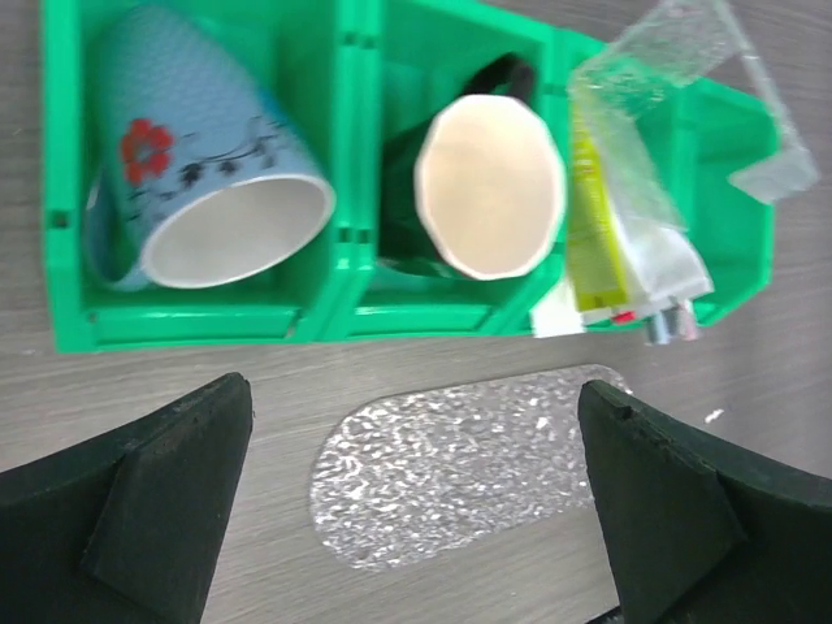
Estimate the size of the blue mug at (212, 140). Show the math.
Physical size ≈ 10.4 cm
Opposite edges: (205, 286), (218, 43)
Apparent size = √((218 − 205)² + (286 − 43)²) = 243 px
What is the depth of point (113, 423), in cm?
28.6
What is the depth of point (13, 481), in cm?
7.5
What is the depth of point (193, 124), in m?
0.205
